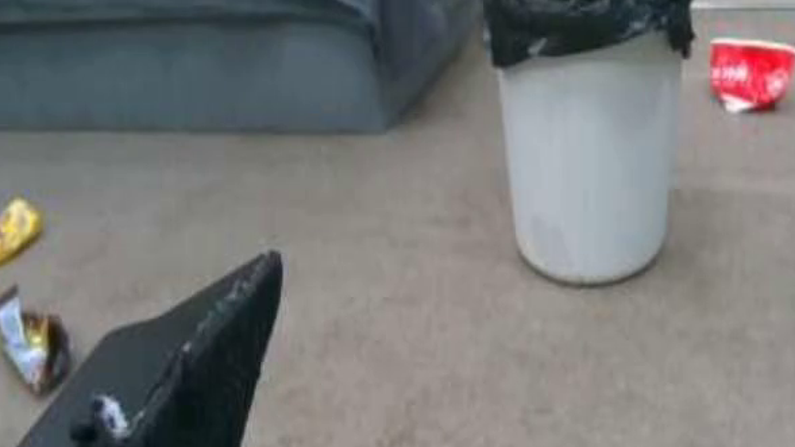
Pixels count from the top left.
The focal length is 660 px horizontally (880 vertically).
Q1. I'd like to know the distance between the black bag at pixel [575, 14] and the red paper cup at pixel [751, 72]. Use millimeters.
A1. 629 millimeters

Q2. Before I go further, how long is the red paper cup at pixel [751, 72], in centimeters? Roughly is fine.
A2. 13 centimeters

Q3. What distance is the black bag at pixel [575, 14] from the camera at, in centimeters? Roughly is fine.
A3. 66 centimeters

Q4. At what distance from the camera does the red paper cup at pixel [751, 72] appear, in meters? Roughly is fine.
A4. 1.15 meters

